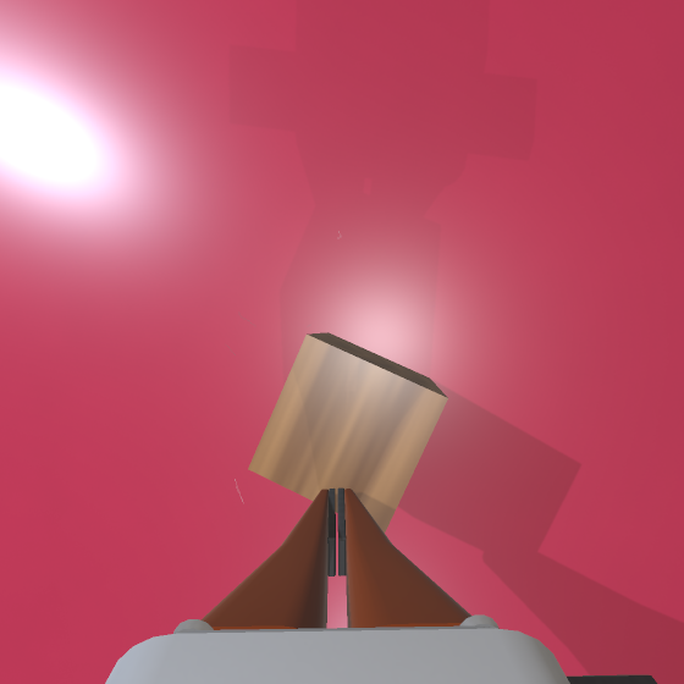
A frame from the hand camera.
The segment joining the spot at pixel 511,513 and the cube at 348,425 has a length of 80 millimetres.
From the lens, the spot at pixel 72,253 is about 155 millimetres away.
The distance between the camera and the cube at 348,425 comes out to 104 millimetres.
